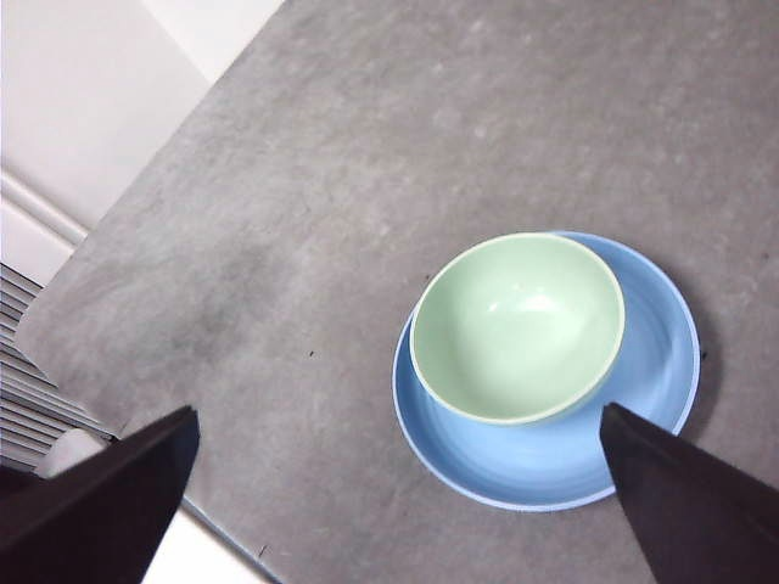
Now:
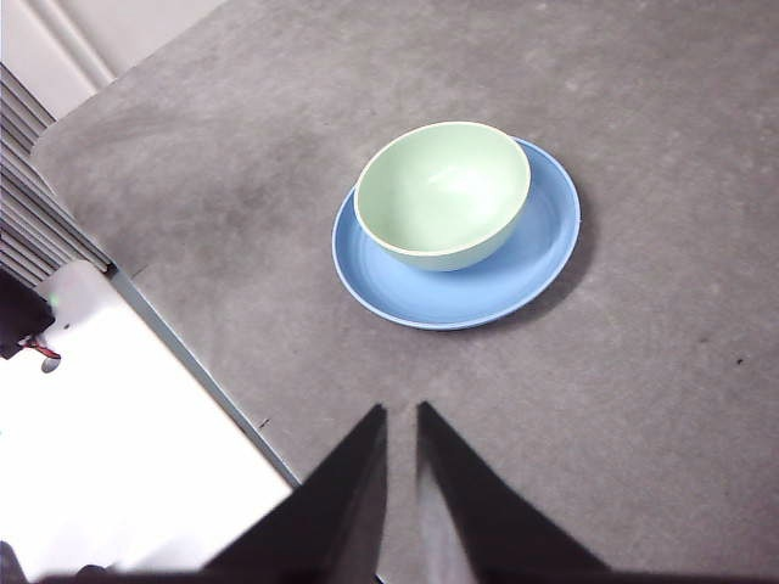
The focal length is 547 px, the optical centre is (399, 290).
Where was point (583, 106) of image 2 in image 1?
[495, 148]
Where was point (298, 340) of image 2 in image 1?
[280, 454]
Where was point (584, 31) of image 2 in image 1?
[481, 78]
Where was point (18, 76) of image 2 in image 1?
[6, 262]
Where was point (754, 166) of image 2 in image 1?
[667, 157]
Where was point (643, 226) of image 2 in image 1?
hidden
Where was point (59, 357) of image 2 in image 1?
hidden
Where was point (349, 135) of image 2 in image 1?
[291, 238]
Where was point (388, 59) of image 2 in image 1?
[313, 156]
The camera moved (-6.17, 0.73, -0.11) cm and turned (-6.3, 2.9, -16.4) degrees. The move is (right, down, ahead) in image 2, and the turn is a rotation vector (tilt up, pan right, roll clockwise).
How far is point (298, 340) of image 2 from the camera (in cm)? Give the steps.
In image 1: (280, 454)
Lens distortion: small
Without the rotation = (280, 454) rotated by (6.3, -2.9, 16.4) degrees = (221, 350)
Disparity in x = 221 - 298 = -77 px
Pixels from centre = 221 - 399 = -178 px
Depth = (focal length × move right - pixels from centre × move ahead) / disparity = (547 × (-6.17) - (-178) × (-0.11)) / (-77) = (-3374.99 - 19.58) / (-77) = -3394.57 / (-77) = 44.1 cm
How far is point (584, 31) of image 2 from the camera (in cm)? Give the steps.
In image 1: (481, 78)
Lens distortion: small
Without the rotation = (481, 78) rotated by (6.3, -2.9, 16.4) degrees = (524, 38)
Disparity in x = 524 - 584 = -60 px
Pixels from centre = 524 - 399 = 125 px
Depth = (focal length × move right - pixels from centre × move ahead) / disparity = (547 × (-6.17) - 125 × (-0.11)) / (-60) = (-3374.99 - (-13.75)) / (-60) = -3361.24 / (-60) = 56.0 cm
